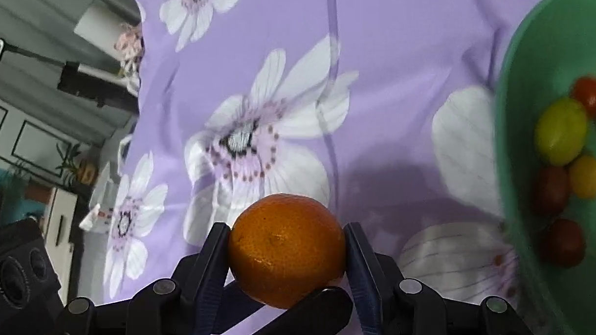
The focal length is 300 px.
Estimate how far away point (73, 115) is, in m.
1.82
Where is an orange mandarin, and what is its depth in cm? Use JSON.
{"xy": [288, 250], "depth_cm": 9.8}
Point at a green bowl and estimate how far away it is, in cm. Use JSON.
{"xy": [535, 52], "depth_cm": 11.5}
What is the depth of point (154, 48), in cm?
65.1
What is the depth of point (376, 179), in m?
0.21
